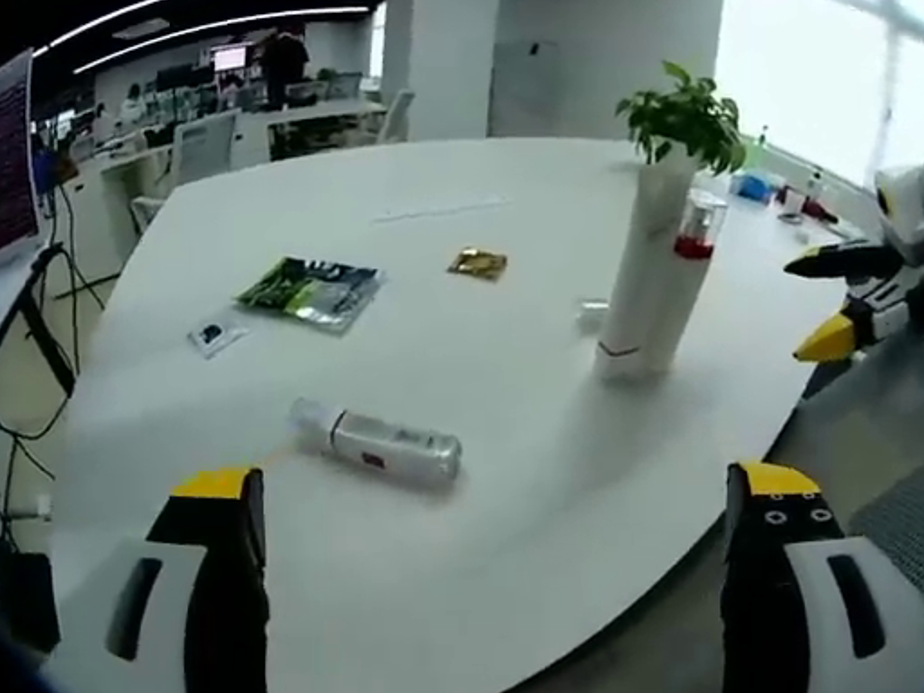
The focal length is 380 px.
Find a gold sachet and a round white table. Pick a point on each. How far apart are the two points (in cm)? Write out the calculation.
Gold sachet: at (479, 262), depth ≈ 48.6 cm
Round white table: at (506, 208), depth ≈ 66.9 cm
Difference across the image ≈ 12.0 cm
Depth difference = 66.9 - 48.6 = 18.3 cm
Distance = √(difference across the image² + depth difference²) = √(12.0² + 18.3²) = 21.9 cm
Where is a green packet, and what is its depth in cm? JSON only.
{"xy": [307, 291], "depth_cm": 39.5}
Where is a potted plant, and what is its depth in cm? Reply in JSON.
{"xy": [690, 132], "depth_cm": 87.3}
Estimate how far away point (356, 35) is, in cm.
486.6
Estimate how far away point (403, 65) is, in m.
2.562
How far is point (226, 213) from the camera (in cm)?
59.6
